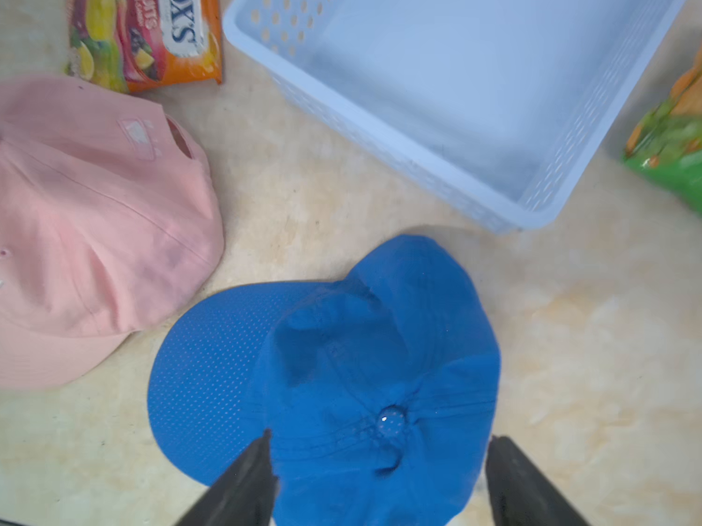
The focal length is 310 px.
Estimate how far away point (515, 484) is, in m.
0.073
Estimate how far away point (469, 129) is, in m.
0.266
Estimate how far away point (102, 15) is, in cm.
28.2
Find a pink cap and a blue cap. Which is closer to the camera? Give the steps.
Pink cap: at (78, 203), depth ≈ 20.0 cm
Blue cap: at (357, 365), depth ≈ 17.0 cm
Depths: 17.0 < 20.0
Answer: blue cap
